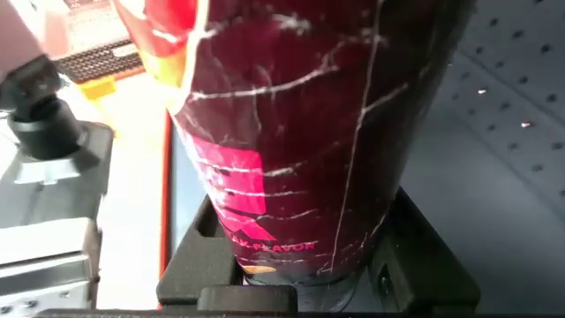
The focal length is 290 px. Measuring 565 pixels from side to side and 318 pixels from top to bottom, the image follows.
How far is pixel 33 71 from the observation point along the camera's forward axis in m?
0.362

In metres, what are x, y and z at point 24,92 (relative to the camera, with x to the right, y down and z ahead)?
(-0.323, -0.083, 0.359)

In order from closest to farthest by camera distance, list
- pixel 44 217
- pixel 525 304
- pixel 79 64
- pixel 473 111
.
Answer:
pixel 525 304 < pixel 473 111 < pixel 44 217 < pixel 79 64

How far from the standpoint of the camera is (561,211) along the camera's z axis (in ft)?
0.716

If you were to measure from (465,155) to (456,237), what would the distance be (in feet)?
0.275

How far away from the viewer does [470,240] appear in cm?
22.1

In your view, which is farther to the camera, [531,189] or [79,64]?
[79,64]

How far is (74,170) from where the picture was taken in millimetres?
433

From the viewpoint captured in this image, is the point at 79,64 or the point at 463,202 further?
the point at 79,64

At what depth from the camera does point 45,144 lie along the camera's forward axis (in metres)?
0.412

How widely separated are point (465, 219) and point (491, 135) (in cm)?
8.0

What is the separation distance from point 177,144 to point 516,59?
30.5 cm

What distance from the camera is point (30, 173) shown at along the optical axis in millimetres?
418

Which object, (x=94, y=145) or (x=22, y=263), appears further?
(x=94, y=145)

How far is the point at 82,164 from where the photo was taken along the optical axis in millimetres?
440

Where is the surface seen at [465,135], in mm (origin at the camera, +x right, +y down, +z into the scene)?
(174, -21, 271)

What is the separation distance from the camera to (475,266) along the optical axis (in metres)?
0.209

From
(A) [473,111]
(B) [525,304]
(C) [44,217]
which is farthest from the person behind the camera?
(C) [44,217]

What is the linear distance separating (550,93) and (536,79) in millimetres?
14

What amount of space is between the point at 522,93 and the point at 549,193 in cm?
8.1

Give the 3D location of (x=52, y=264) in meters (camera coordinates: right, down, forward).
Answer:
(-0.277, 0.128, 0.345)

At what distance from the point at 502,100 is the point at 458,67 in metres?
0.053

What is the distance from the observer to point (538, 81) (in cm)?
20.9
